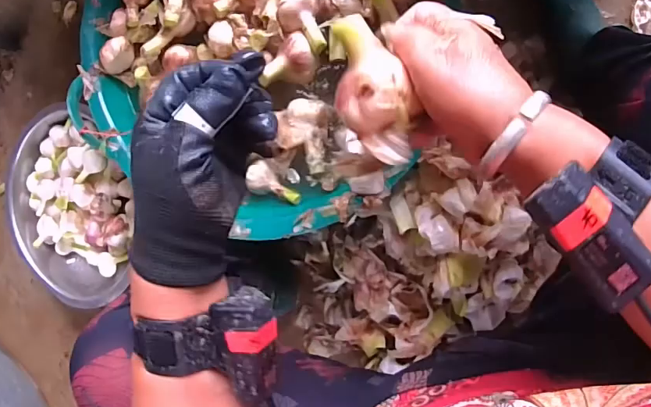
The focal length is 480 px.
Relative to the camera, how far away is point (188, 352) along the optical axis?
0.27 m

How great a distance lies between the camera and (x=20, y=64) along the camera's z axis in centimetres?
89.9

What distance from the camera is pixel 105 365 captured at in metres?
0.34

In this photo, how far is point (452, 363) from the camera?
1.148 ft

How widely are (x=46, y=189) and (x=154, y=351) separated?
67.9 cm

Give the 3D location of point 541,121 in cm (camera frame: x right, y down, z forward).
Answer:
(11.0, -4.0, 22.5)

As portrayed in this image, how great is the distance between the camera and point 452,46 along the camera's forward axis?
9.43 inches

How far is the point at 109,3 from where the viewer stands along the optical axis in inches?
24.82

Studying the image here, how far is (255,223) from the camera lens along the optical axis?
58.6 centimetres

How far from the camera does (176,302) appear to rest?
279 millimetres

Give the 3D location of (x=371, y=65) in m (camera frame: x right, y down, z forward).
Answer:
(0.026, -0.079, 0.267)

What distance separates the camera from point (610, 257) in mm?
181

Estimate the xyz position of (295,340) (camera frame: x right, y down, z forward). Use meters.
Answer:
(-0.052, 0.221, 0.754)
